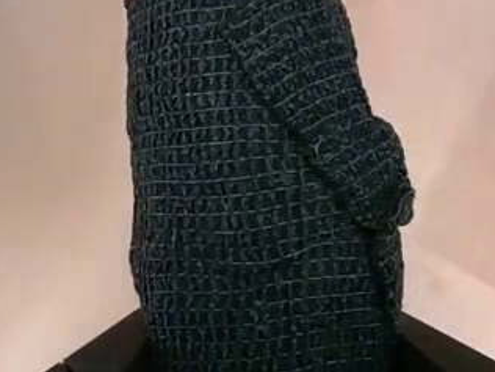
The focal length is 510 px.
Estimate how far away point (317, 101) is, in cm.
8.5
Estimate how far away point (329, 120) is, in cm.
8.5
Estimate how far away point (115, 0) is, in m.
0.17
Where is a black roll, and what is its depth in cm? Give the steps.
Position in the image: (267, 229)
Edges: (132, 232), (402, 226)
Span in the image = sqrt((402 - 132)^2 + (232 - 226)^2) = 270 px
True span ≈ 4.8 cm
Depth = focal length * true span / span in the image = 510 * 4.8 / 270 = 9.1 cm
